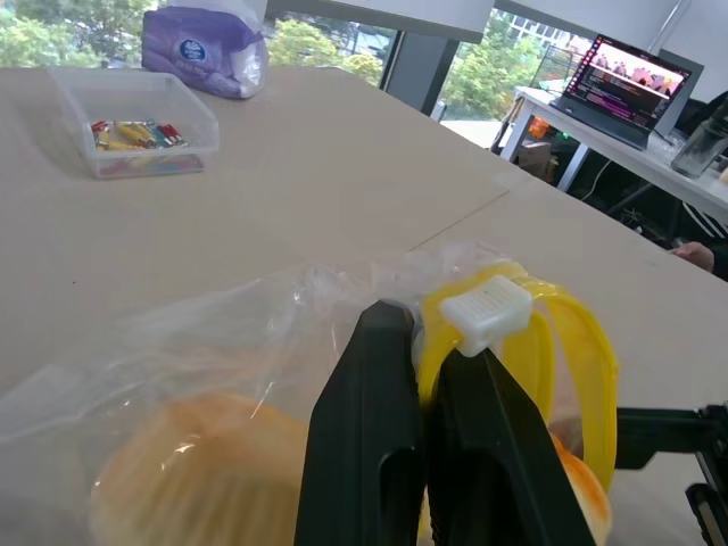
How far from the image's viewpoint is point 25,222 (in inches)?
10.94

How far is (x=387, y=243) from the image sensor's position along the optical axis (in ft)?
1.258

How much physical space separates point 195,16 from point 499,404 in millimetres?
538

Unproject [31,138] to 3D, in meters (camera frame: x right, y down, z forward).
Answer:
(-0.255, -0.107, 0.341)

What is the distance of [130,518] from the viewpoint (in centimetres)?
13.2

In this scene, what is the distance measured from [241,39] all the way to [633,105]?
115.4 centimetres

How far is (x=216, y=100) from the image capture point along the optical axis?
0.492m

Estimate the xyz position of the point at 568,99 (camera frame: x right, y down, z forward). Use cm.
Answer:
(59.7, -51.8, 129.2)

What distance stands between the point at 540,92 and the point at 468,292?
141.6 cm

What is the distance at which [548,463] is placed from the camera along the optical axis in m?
0.059

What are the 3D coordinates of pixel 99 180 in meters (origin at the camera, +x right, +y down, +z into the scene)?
(-0.195, -0.072, 0.331)

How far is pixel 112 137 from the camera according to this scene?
359 millimetres

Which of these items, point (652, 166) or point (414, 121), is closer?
point (414, 121)

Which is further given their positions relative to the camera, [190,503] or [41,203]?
[41,203]

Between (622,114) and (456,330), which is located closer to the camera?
(456,330)

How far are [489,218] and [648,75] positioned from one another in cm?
102.7

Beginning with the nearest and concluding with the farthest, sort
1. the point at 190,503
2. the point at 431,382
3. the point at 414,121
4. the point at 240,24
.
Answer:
the point at 431,382 < the point at 190,503 < the point at 240,24 < the point at 414,121

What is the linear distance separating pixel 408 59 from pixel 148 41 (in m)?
0.904

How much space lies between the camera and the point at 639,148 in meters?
1.136

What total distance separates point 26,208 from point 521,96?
1262 millimetres

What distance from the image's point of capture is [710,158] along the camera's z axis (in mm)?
1046

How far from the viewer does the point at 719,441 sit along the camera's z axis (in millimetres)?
187

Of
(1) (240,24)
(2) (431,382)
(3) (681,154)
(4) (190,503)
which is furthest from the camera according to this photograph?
(3) (681,154)
